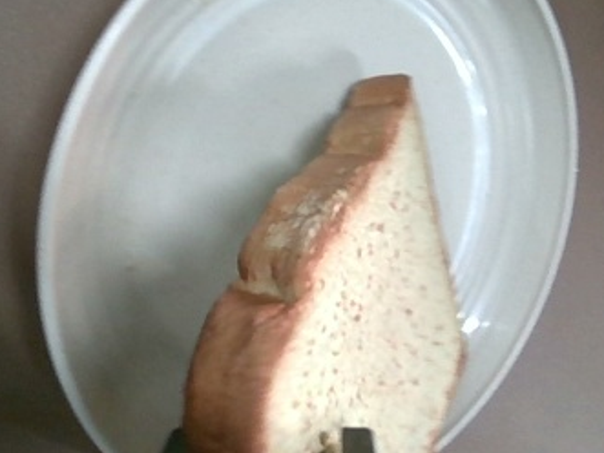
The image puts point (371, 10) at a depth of 221 millimetres.
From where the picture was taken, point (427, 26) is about 234 millimetres away.
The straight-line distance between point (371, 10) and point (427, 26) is 24 millimetres.
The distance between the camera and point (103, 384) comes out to 196 millimetres.
